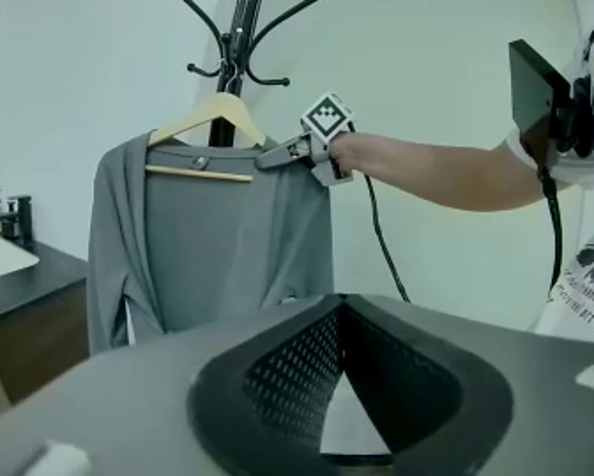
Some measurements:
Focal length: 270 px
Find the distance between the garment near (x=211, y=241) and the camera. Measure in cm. It's roughly 50.2 centimetres from the lens.
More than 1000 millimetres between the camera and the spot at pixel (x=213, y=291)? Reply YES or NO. NO
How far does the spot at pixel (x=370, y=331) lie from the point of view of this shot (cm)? Somewhere near 9.5 centimetres.
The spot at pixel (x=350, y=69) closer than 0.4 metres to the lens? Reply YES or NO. NO
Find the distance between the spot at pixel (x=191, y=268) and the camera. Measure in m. The camera is 0.516 metres from the spot at pixel (x=191, y=268).
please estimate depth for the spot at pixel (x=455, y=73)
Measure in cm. Maybe 70.6 centimetres.
